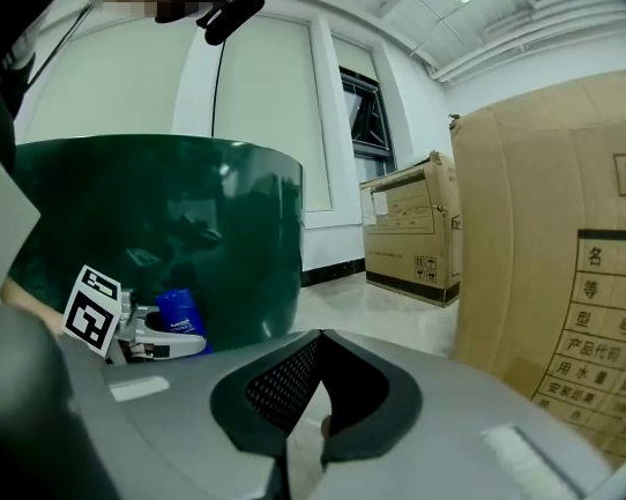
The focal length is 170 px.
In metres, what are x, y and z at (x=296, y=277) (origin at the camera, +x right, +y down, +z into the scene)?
(-0.046, 0.076, 0.477)

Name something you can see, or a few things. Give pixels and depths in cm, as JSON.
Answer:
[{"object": "bottle", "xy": [178, 311], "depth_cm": 20.9}, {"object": "tub wall", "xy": [188, 222], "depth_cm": 26.9}]

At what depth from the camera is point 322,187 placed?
1183mm

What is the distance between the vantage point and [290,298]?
46.5cm

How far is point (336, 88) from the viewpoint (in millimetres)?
980

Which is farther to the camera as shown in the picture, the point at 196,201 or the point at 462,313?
the point at 196,201

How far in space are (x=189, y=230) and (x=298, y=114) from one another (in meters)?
1.241

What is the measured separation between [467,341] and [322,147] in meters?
1.338

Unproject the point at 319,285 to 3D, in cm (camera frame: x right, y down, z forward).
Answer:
(3.4, 20.0, 96.2)

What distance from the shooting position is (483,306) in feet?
0.470

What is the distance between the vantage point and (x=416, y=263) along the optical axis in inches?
23.19

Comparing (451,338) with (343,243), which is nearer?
(451,338)

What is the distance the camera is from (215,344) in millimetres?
326

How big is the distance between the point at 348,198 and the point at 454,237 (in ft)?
2.247

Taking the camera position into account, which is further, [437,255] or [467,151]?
[437,255]

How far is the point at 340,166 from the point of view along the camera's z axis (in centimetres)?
106.1

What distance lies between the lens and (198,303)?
297mm

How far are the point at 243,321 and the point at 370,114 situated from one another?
217.5cm
